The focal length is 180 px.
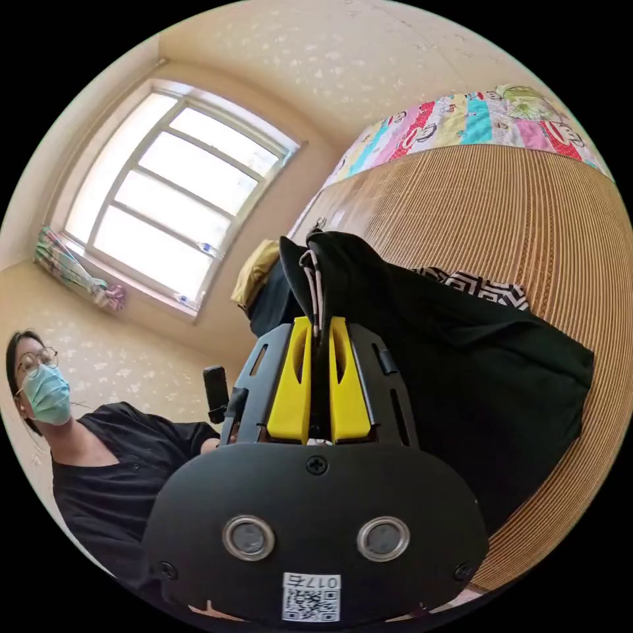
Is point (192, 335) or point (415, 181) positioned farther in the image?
point (192, 335)

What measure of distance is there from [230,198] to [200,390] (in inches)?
66.42

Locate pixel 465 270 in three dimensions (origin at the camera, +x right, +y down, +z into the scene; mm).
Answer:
(244, -87, 240)

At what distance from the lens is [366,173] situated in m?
0.641

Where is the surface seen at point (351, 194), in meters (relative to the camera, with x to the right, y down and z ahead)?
(0.141, -0.535, 0.658)

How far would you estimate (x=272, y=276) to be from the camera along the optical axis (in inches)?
25.32

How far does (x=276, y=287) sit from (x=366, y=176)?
23.85 inches

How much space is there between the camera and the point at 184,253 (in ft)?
4.443

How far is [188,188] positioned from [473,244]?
2.001 meters

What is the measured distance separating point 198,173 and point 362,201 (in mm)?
1639

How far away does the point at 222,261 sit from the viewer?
1.378 metres

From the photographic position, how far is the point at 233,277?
1464 mm

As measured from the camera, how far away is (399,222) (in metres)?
0.396

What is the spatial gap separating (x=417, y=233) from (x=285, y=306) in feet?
1.310

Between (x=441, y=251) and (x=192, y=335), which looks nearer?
(x=441, y=251)

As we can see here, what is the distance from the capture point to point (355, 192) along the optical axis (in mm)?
645

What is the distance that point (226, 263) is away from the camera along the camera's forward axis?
139.9 centimetres

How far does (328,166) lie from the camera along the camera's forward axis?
1372mm

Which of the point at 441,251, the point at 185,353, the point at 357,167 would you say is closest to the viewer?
the point at 441,251

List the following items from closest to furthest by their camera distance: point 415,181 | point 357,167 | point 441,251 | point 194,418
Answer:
point 441,251 → point 415,181 → point 357,167 → point 194,418

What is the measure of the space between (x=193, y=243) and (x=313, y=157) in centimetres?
133.6

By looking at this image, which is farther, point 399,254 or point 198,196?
point 198,196

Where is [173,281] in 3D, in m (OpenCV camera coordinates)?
(-1.340, -0.385, 1.384)
